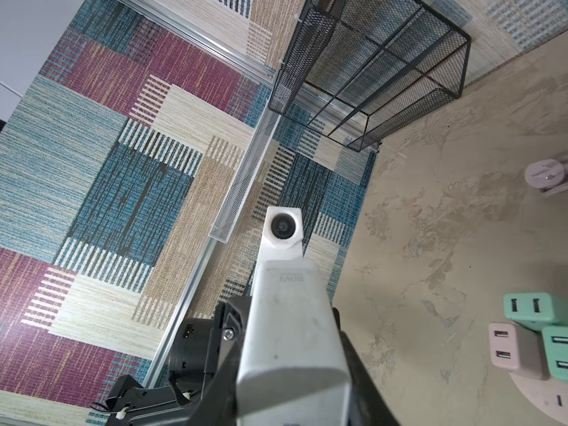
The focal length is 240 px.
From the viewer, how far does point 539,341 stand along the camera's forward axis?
237 millimetres

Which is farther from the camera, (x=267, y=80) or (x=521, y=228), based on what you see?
(x=267, y=80)

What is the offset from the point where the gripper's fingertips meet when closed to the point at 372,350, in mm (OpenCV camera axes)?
(181, 215, 395)

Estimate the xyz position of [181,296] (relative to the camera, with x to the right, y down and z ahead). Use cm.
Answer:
(-27.4, 21.1, 65.7)

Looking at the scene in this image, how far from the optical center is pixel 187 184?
2.286 feet

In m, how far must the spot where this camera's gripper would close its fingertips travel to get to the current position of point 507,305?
0.279

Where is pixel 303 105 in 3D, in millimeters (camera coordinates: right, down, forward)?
(66, -335, 793)

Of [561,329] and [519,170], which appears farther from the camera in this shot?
[519,170]

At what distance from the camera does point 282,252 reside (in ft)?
0.683

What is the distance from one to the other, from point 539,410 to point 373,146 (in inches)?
29.02

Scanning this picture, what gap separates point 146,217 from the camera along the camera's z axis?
66.4 centimetres

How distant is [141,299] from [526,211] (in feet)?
2.673

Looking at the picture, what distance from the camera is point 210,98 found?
0.729 m

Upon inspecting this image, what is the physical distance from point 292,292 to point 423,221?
0.490 metres

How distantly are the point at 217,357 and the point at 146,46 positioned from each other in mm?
818

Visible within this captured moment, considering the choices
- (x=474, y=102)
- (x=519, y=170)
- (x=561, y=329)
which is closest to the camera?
(x=561, y=329)

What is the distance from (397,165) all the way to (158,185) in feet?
2.176

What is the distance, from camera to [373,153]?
2.854 feet

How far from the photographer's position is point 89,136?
639 millimetres

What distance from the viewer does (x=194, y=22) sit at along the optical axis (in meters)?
0.695

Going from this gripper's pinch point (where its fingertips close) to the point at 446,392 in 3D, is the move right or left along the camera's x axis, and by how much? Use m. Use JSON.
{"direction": "right", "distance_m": 0.230}

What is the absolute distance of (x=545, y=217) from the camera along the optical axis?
0.301 meters

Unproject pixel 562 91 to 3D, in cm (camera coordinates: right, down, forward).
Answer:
(40.5, -16.5, 33.4)

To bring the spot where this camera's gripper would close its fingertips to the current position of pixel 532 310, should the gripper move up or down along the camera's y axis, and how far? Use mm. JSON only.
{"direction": "down", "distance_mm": 39}

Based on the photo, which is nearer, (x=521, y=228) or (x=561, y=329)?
(x=561, y=329)

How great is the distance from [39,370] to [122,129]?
0.580m

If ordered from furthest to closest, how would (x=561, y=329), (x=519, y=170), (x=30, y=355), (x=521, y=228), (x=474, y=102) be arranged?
(x=30, y=355)
(x=474, y=102)
(x=519, y=170)
(x=521, y=228)
(x=561, y=329)
